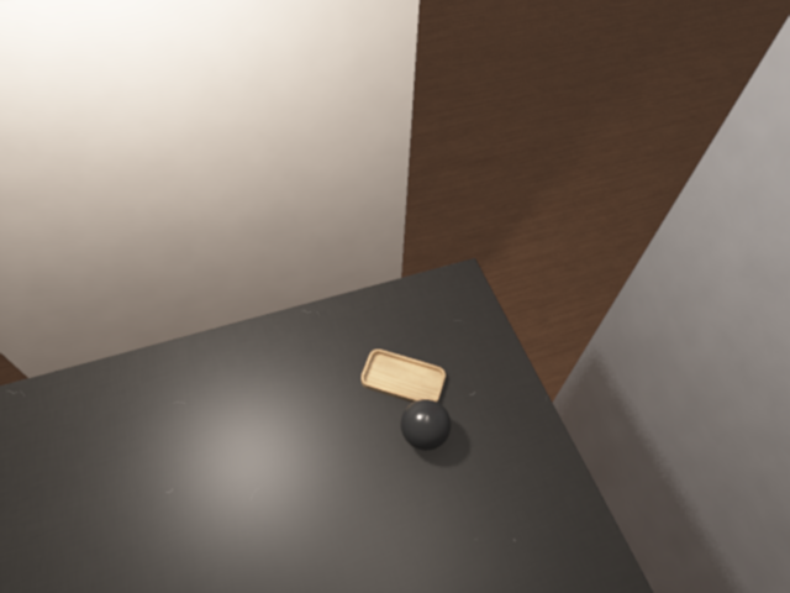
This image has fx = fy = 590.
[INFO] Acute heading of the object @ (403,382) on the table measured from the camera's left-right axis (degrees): 18
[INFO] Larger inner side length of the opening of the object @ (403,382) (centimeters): 9
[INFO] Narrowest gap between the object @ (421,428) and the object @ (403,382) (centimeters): 1
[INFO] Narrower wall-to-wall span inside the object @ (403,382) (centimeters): 5
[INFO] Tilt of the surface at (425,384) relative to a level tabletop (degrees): 0
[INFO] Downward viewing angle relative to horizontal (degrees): 56
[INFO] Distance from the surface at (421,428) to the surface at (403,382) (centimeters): 9
